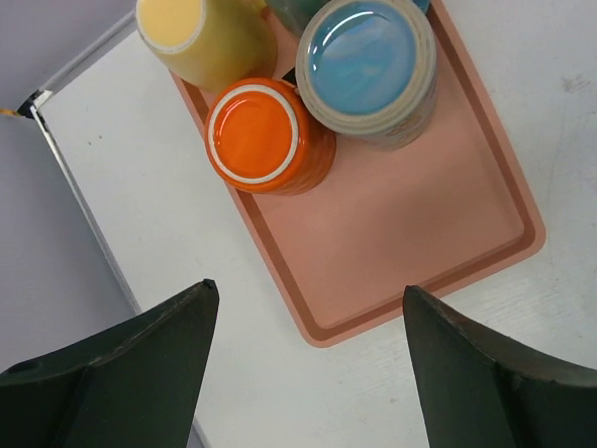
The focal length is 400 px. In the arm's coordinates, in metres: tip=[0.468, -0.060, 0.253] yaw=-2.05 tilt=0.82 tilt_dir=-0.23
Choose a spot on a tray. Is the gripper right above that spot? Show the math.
Tray: at (434, 214)
Where the gripper would land: (379, 243)
Offset right in the image ≈ 0.047 m
Offset up in the image ≈ 0.027 m
Image right, in the arm's axes = (cos(yaw), sin(yaw)) = (cos(-2.05), sin(-2.05)) = (-0.461, -0.887)
Image up, in the arm's axes = (-sin(yaw), cos(yaw)) = (0.887, -0.461)
Move = offset right * image right + offset up * image up = 0.047 * (-0.461, -0.887) + 0.027 * (0.887, -0.461) = (0.002, -0.054) m
Goal = tip + move = (0.468, -0.060) + (0.002, -0.054) = (0.470, -0.114) m
Length of the move = sqrt(0.002^2 + (-0.054)^2) = 0.054 m
Lined up (within 0.02 m)? 0.054 >= 0.02, so no
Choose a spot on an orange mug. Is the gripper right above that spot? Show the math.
Orange mug: at (268, 147)
Where the gripper would land: (379, 243)
Offset right in the image ≈ -0.070 m
Offset up in the image ≈ 0.074 m
Image right, in the arm's axes = (cos(yaw), sin(yaw)) = (cos(-2.05), sin(-2.05)) = (-0.461, -0.887)
Image up, in the arm's axes = (-sin(yaw), cos(yaw)) = (0.887, -0.461)
Move = offset right * image right + offset up * image up = -0.070 * (-0.461, -0.887) + 0.074 * (0.887, -0.461) = (0.098, 0.028) m
Goal = tip + move = (0.468, -0.060) + (0.098, 0.028) = (0.566, -0.032) m
Length of the move = sqrt(0.098^2 + 0.028^2) = 0.102 m
Lined up (within 0.02 m)? 0.102 >= 0.02, so no
